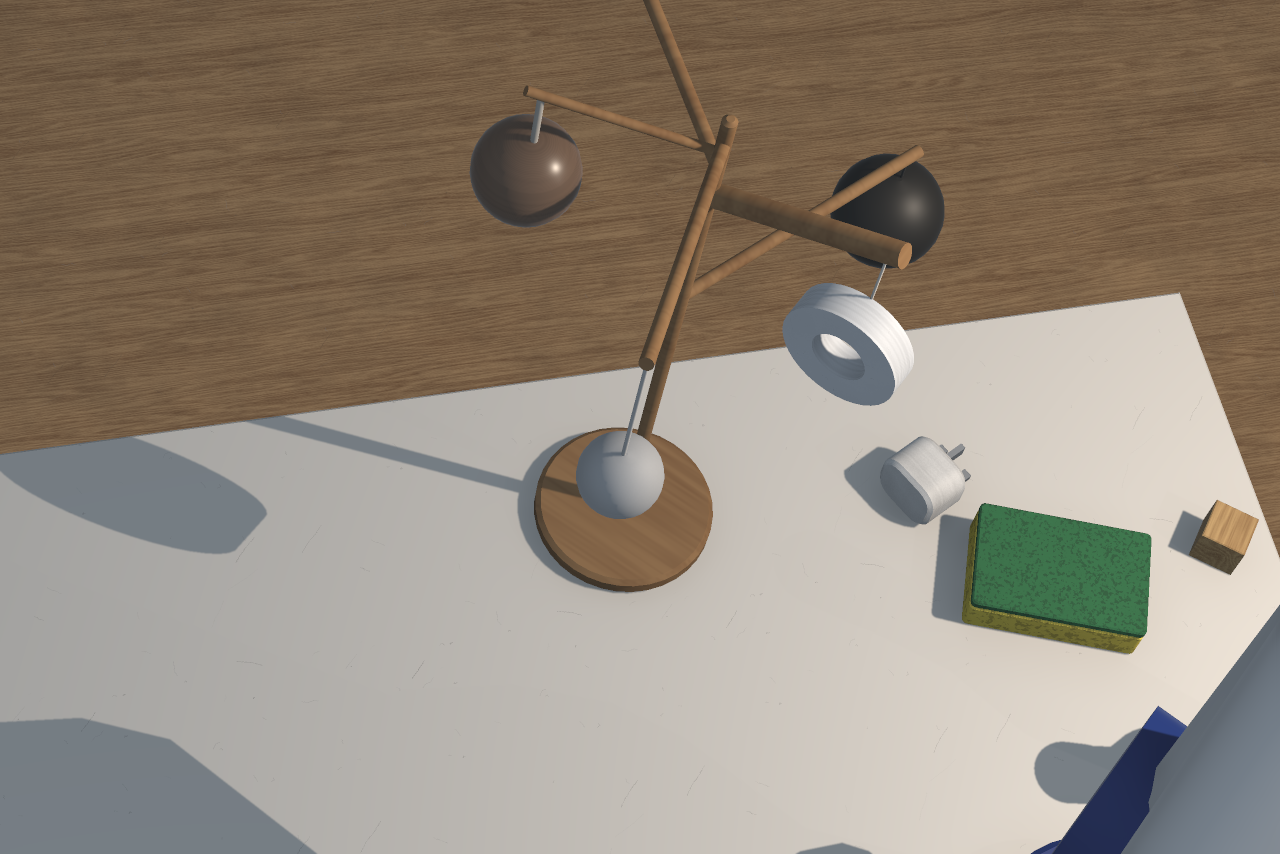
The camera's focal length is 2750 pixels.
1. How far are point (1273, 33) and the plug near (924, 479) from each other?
Just about 160 centimeters.
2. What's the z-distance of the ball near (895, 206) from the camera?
I'd estimate 157 centimeters.
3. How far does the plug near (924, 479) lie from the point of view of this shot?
Approximately 171 centimeters.
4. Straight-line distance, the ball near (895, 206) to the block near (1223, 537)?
My estimate is 34 centimeters.
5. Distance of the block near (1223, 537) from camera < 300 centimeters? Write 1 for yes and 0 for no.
1
